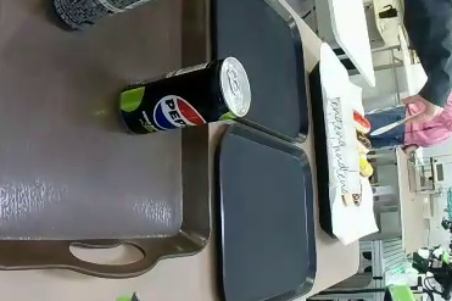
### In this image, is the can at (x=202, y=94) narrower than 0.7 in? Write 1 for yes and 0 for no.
0

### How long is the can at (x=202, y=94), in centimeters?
12.0

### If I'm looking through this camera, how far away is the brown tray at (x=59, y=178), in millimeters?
331

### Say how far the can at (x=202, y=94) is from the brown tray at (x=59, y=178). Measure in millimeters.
135

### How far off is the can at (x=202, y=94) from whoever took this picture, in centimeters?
34.8

